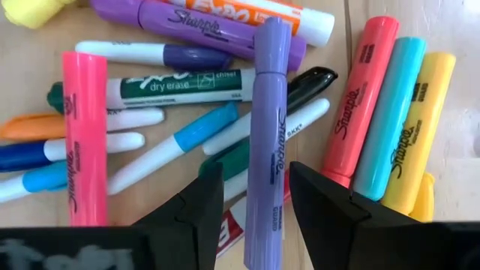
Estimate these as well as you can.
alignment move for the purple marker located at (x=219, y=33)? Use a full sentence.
In the wrist camera view, aligning the jaws with the purple marker located at (x=219, y=33) takes a move of 2.1 centimeters left and 6.0 centimeters up.
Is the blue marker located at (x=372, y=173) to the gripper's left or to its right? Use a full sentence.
Relative to the gripper, the blue marker located at (x=372, y=173) is on the right.
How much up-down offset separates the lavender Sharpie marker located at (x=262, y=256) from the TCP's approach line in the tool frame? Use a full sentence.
Viewed through the wrist-mounted camera, the lavender Sharpie marker located at (x=262, y=256) is displaced vertically from the gripper's boresight by 3.1 centimeters down.
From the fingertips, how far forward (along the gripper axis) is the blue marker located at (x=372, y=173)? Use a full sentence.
Measured along the approach axis, the fingertips are short of the blue marker located at (x=372, y=173) by 2.2 centimeters.
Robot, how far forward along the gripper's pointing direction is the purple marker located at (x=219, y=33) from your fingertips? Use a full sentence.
Ignoring sideways offset, the purple marker located at (x=219, y=33) is ahead of the fingertips along the gripper's axis by 4.6 centimeters.
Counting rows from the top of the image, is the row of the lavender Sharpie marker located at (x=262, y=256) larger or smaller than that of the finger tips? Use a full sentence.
The row number is larger for the lavender Sharpie marker located at (x=262, y=256).
